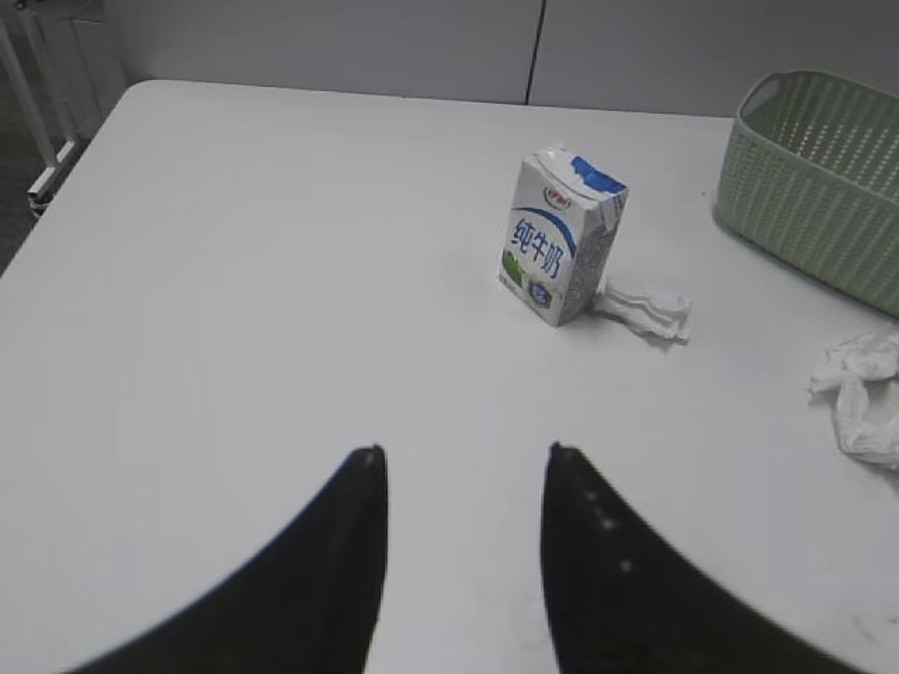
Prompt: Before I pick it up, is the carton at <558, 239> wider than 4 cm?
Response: Yep.

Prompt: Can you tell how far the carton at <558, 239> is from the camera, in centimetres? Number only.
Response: 44.6

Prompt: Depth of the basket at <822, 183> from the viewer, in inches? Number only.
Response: 19.3

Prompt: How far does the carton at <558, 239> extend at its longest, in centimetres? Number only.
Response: 11.2

